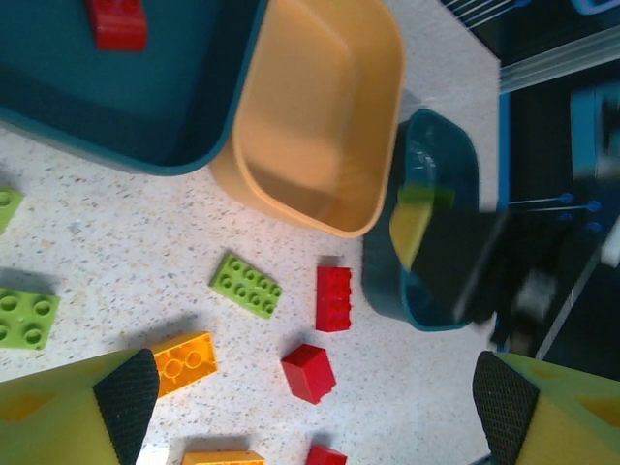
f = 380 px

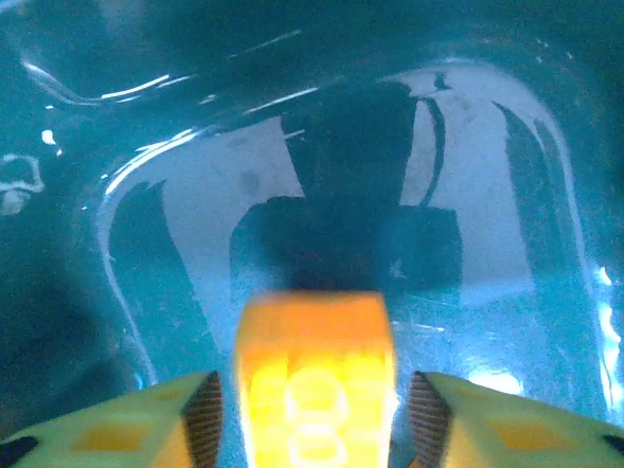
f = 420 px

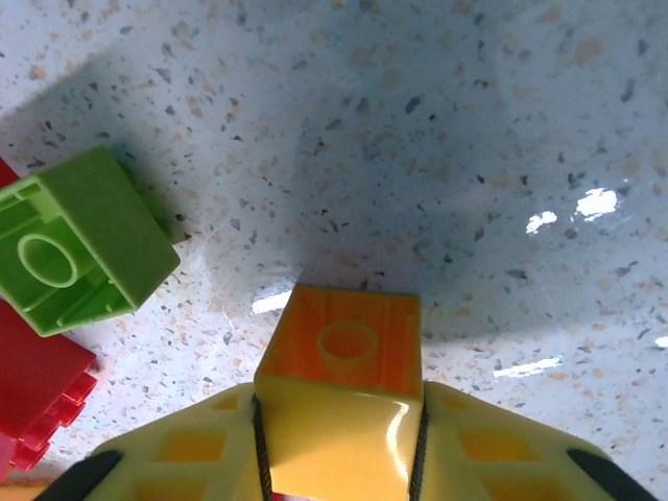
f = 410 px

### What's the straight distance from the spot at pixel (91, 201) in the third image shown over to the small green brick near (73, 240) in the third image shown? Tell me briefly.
~0.9 centimetres

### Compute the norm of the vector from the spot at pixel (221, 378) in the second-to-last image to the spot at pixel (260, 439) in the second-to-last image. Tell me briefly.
approx 3.9 centimetres

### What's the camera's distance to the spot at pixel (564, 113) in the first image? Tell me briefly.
Estimated at 68.0 centimetres.

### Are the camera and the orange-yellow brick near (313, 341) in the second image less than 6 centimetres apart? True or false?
false

